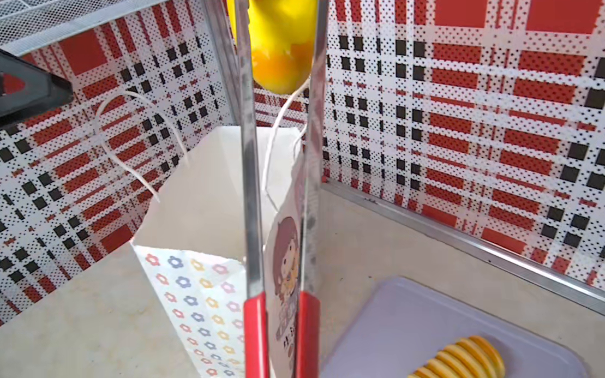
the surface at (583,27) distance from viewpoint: 438 mm
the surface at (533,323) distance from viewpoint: 499 mm
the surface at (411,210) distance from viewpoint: 748 mm
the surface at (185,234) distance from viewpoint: 414 mm
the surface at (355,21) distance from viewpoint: 634 mm
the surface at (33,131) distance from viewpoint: 658 mm
